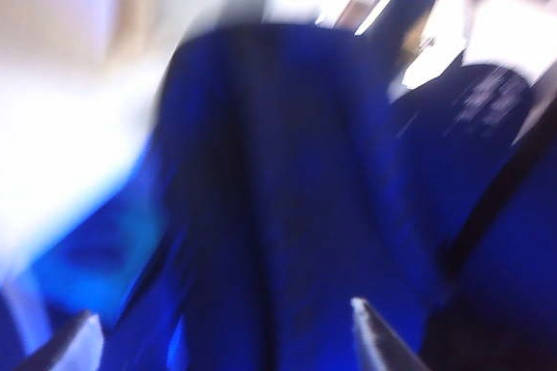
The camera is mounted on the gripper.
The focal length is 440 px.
How much space is there between your fingertips and the backpack seen at (x=278, y=178)?
(a) 26.4 inches
(b) 56.2 inches
(c) 12.4 inches
(c)
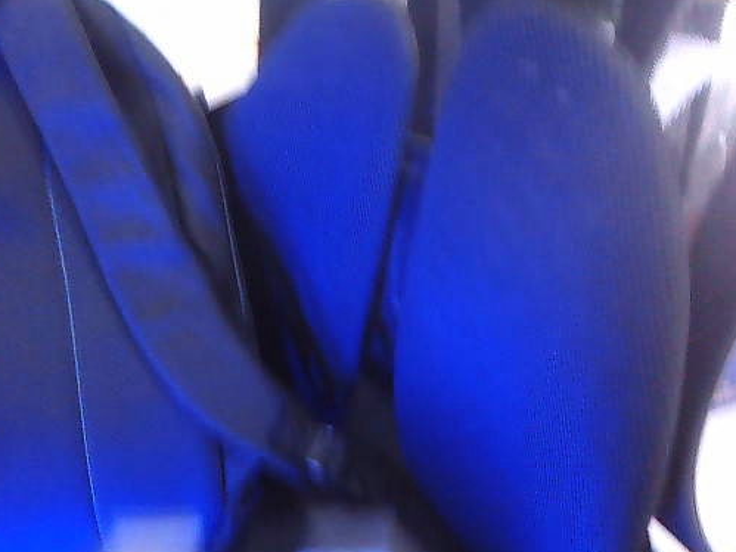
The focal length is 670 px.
How much space is there between your fingertips and the backpack seen at (x=2, y=315)?
(a) 17.0 inches
(b) 8.3 inches
(a)
